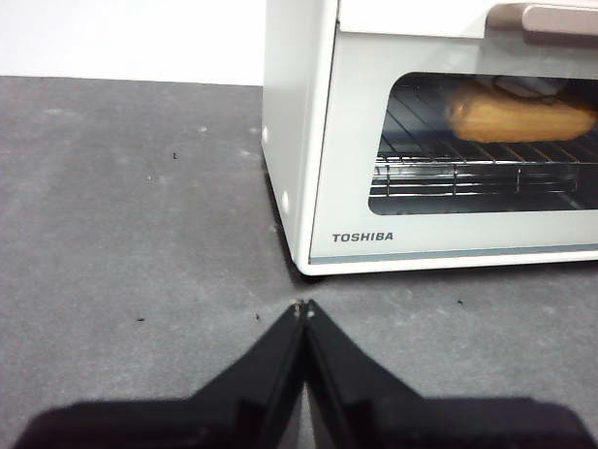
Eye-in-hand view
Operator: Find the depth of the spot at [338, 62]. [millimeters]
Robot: Estimated at 216 millimeters.
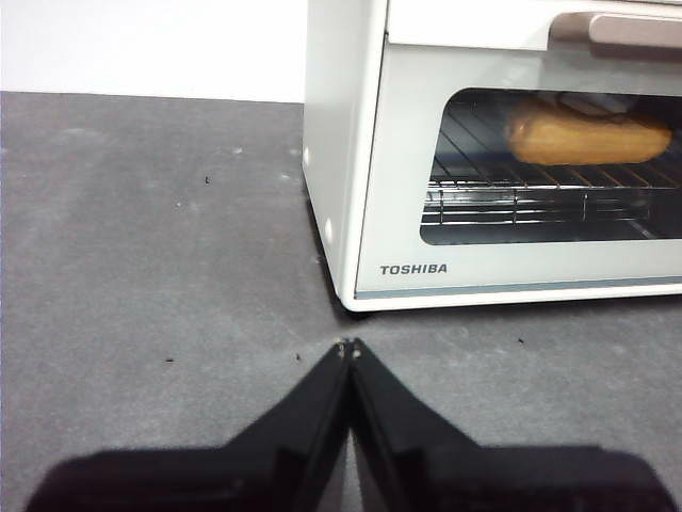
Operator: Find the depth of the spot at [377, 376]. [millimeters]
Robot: Estimated at 105 millimeters.
